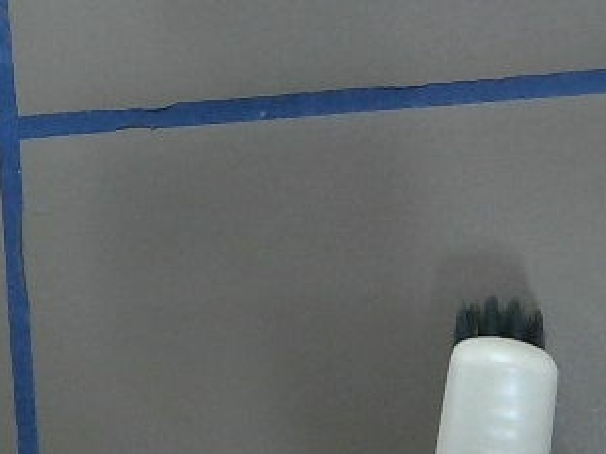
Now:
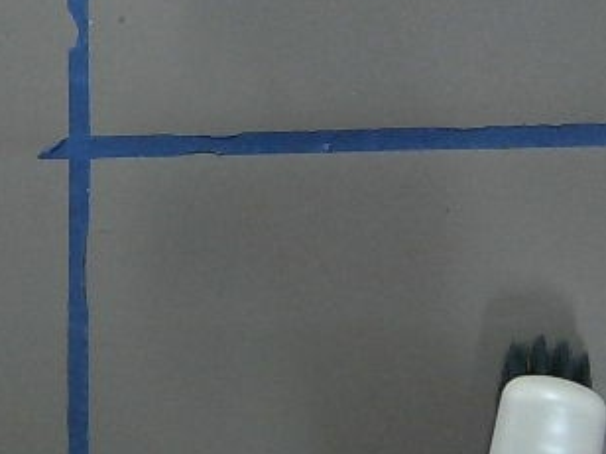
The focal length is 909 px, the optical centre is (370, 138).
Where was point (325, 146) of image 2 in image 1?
[261, 113]
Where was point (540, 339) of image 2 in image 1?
[491, 299]
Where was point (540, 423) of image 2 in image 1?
[490, 386]
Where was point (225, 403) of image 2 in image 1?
[174, 384]
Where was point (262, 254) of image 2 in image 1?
[203, 229]
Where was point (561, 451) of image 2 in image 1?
[513, 413]
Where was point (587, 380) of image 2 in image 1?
[538, 338]
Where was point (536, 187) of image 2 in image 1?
[480, 144]
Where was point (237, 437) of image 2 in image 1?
[188, 417]
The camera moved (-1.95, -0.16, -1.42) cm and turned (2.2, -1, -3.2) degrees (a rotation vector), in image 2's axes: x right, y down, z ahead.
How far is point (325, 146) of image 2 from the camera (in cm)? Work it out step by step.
In image 1: (261, 113)
Lens distortion: small
Corrected for the turn = (261, 113) rotated by (-2.2, 1, 3.2) degrees = (278, 142)
Parallax in x = 278 − 325 = -47 px
Pixels from centre = 278 − 370 = -92 px
Depth = (focal length × move right − pixels from centre × move ahead) ÷ parallax = (909 × (-1.95) − (-92) × (-1.42)) ÷ (-47) = (-1772.55 − 130.64) ÷ (-47) = -1903.19 ÷ (-47) = 40.5 cm
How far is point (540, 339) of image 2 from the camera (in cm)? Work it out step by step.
In image 1: (491, 299)
Lens distortion: small
Corrected for the turn = (491, 299) rotated by (-2.2, 1, 3.2) degrees = (498, 343)
Parallax in x = 498 − 540 = -42 px
Pixels from centre = 498 − 370 = 128 px
Depth = (focal length × move right − pixels from centre × move ahead) ÷ parallax = (909 × (-1.95) − 128 × (-1.42)) ÷ (-42) = (-1772.55 − (-181.76)) ÷ (-42) = -1590.79 ÷ (-42) = 37.9 cm
